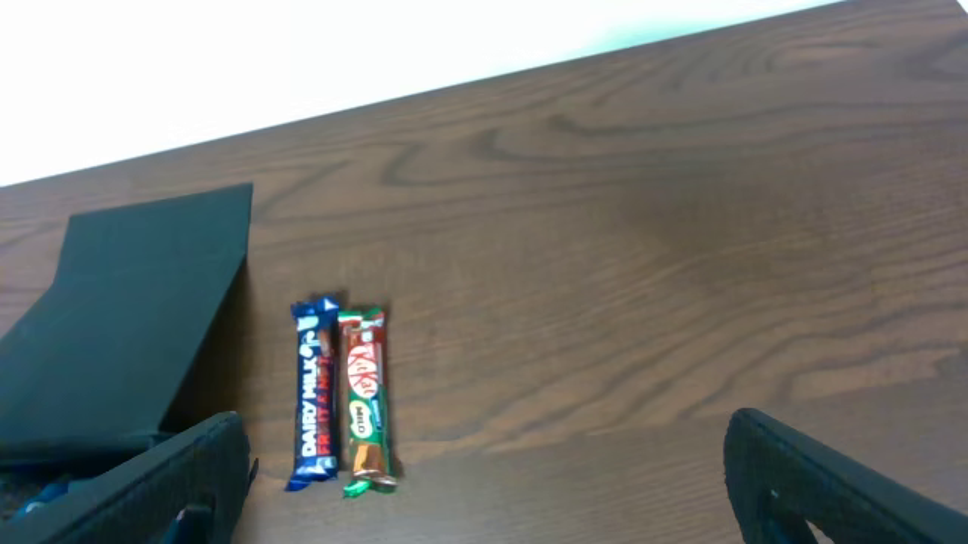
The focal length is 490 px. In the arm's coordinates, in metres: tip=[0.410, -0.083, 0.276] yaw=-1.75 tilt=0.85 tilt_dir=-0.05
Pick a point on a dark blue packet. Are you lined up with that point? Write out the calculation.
Dark blue packet: at (313, 312)
Where the gripper would land if it went straight down: (538, 476)
Offset right in the picture: about -0.179 m
Offset up in the picture: about 0.124 m
Picture right, in the arm's axes = (cos(yaw), sin(yaw)) = (cos(-1.75), sin(-1.75)) = (-0.178, -0.984)
Picture up, in the arm's axes = (-sin(yaw), cos(yaw)) = (0.984, -0.178)
Move = offset right * picture right + offset up * picture up = -0.179 * (-0.178, -0.984) + 0.124 * (0.984, -0.178) = (0.154, 0.154) m
Goal = tip + move = (0.410, -0.083) + (0.154, 0.154) = (0.564, 0.071) m
Length of the move = sqrt(0.154^2 + 0.154^2) = 0.218 m
Lined up (within 0.02 m)? 0.218 >= 0.02, so no
